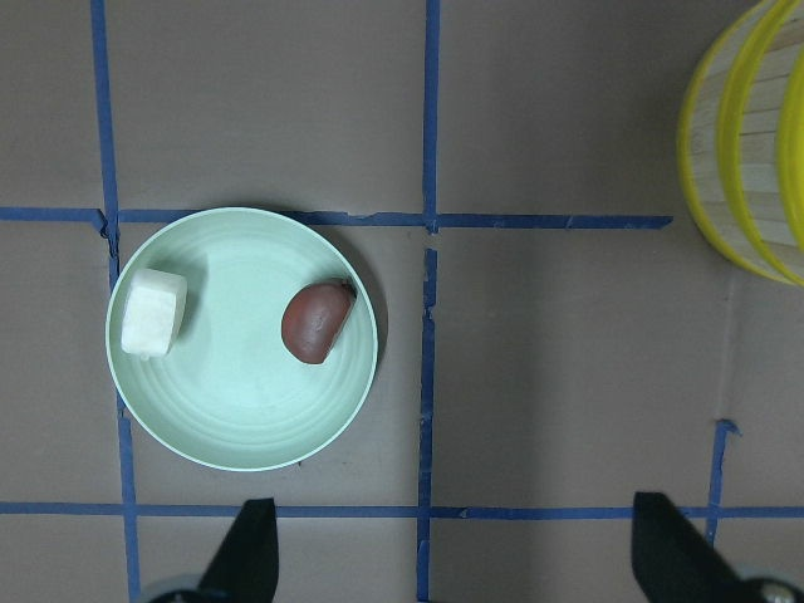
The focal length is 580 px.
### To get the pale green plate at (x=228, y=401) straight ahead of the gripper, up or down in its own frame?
Down.

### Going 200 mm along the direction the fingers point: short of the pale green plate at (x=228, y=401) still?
Yes.

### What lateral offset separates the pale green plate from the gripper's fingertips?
Left by 154 mm.

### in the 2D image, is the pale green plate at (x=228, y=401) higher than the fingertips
Yes.

